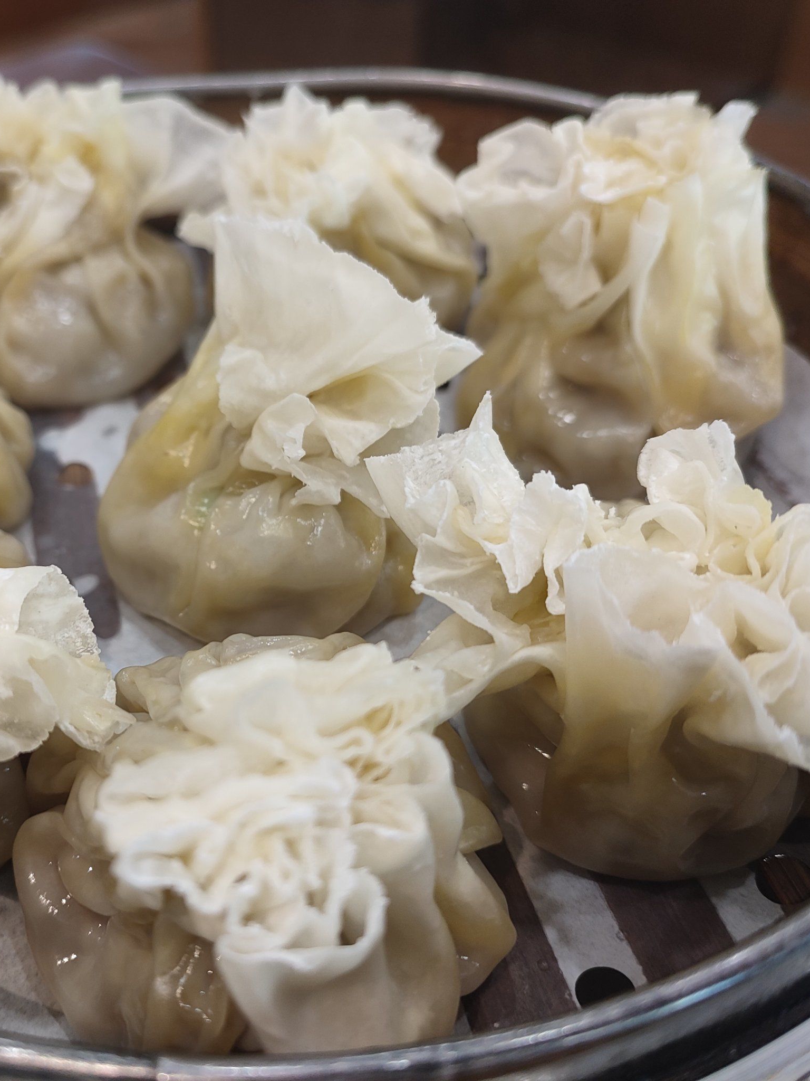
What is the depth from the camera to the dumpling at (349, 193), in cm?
22.7
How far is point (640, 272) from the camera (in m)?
0.161
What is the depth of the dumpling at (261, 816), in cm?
11.9
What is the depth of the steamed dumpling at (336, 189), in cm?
22.7
